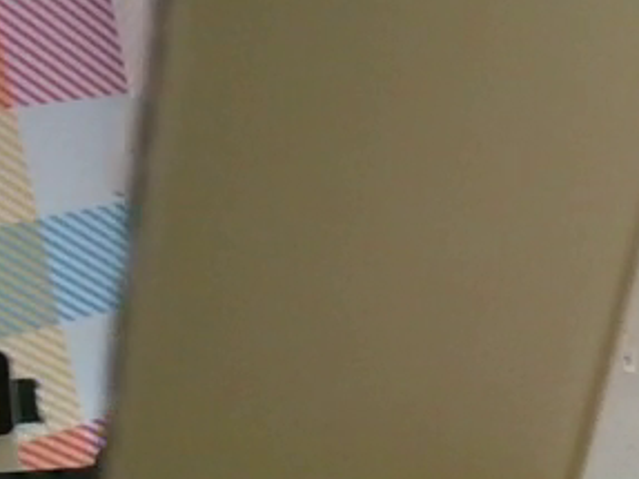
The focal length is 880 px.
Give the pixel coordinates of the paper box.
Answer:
(419,134)

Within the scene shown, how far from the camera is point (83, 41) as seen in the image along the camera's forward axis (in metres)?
0.722

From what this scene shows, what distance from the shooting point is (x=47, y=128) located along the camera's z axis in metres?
0.718

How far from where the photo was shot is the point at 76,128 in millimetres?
728

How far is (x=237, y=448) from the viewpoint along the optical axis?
5.7 centimetres

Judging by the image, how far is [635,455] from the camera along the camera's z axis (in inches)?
9.69

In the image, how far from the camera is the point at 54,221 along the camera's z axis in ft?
2.388
